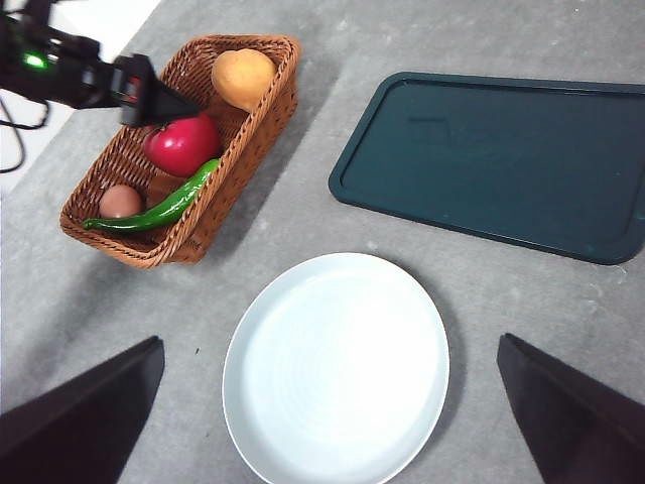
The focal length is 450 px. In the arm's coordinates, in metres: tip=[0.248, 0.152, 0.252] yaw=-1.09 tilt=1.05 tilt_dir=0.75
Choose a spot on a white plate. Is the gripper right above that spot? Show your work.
White plate: at (336, 368)
Going straight down, the gripper lands at: (480, 474)
Gap right in the picture ≈ -0.094 m
Gap up in the picture ≈ 0.077 m
Picture right, in the arm's axes = (cos(yaw), sin(yaw)) = (cos(-1.09), sin(-1.09)) = (0.462, -0.887)
Picture up, in the arm's axes = (-sin(yaw), cos(yaw)) = (0.887, 0.462)
Move = gap right × picture right + gap up × picture up = -0.094 × (0.462, -0.887) + 0.077 × (0.887, 0.462) = (0.025, 0.119) m
New position = tip + move = (0.248, 0.152) + (0.025, 0.119) = (0.273, 0.271) m
Length of the move = √(0.025² + 0.119²) = 0.122 m
Lined up (within 0.02 m)? 0.122 ≥ 0.02, so no
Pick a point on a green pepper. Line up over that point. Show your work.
Green pepper: at (160, 208)
Going straight down, the gripper lands at: (480, 474)
Gap right in the picture ≈ -0.264 m
Gap up in the picture ≈ 0.252 m
Picture right, in the arm's axes = (cos(yaw), sin(yaw)) = (cos(-1.09), sin(-1.09)) = (0.462, -0.887)
Picture up, in the arm's axes = (-sin(yaw), cos(yaw)) = (0.887, 0.462)
Move = gap right × picture right + gap up × picture up = -0.264 × (0.462, -0.887) + 0.252 × (0.887, 0.462) = (0.102, 0.351) m
New position = tip + move = (0.248, 0.152) + (0.102, 0.351) = (0.350, 0.503) m
Length of the move = √(0.102² + 0.351²) = 0.366 m
Already lined up (within 0.02 m)? 0.366 ≥ 0.02, so no
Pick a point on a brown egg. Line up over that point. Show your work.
Brown egg: at (118, 202)
Going straight down, the gripper lands at: (480, 474)
Gap right in the picture ≈ -0.324 m
Gap up in the picture ≈ 0.276 m
Picture right, in the arm's axes = (cos(yaw), sin(yaw)) = (cos(-1.09), sin(-1.09)) = (0.462, -0.887)
Picture up, in the arm's axes = (-sin(yaw), cos(yaw)) = (0.887, 0.462)
Move = gap right × picture right + gap up × picture up = -0.324 × (0.462, -0.887) + 0.276 × (0.887, 0.462) = (0.095, 0.415) m
New position = tip + move = (0.248, 0.152) + (0.095, 0.415) = (0.343, 0.567) m
Length of the move = √(0.095² + 0.415²) = 0.426 m
Already lined up (within 0.02 m)? 0.426 ≥ 0.02, so no
